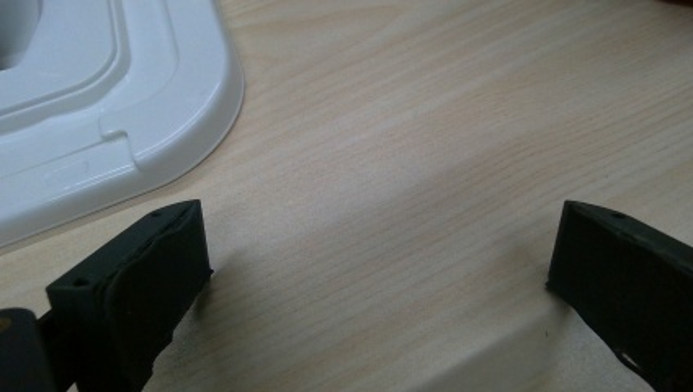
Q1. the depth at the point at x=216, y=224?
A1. 10.8 cm

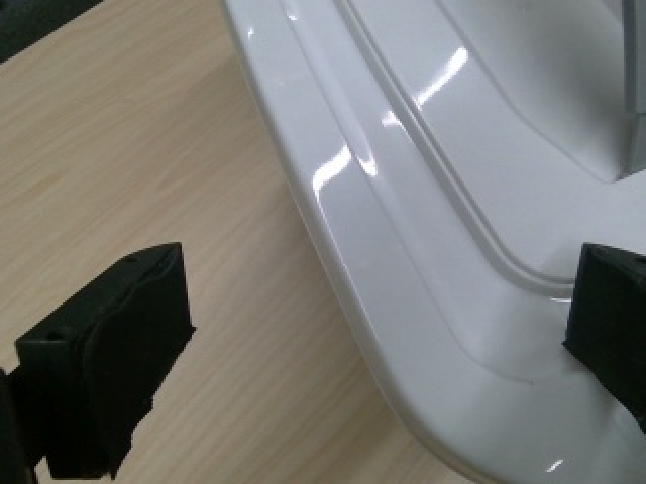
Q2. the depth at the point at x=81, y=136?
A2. 29.0 cm

